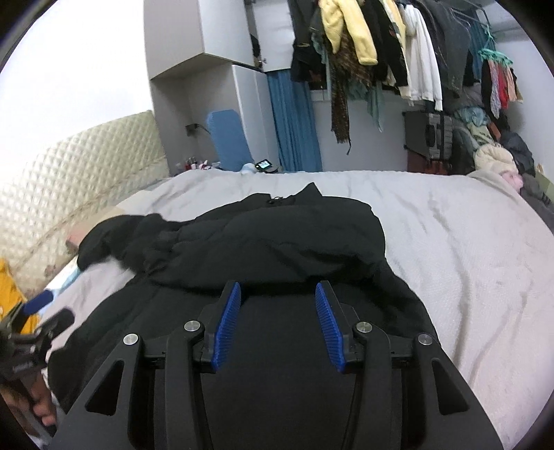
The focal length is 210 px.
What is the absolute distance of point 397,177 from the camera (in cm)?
71.0

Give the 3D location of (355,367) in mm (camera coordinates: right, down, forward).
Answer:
(29, 49, 61)

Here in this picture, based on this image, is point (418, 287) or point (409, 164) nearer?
point (418, 287)

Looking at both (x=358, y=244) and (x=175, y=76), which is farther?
(x=175, y=76)

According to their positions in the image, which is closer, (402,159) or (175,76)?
(175,76)

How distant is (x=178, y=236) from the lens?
0.39 metres

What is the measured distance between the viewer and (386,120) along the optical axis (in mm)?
1753

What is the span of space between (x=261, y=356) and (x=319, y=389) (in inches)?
2.97

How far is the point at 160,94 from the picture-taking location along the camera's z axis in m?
1.08

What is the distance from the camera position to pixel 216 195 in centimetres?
82.1

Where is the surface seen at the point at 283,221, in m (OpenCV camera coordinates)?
(0.013, -0.015, 0.330)

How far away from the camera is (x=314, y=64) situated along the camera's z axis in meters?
1.28

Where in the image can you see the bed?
(467,242)

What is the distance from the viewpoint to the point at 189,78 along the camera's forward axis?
1.21 m

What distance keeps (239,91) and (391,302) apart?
1.52 m

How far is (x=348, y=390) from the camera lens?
0.531ft

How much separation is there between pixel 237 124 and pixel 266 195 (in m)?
0.93

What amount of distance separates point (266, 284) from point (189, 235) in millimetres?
181
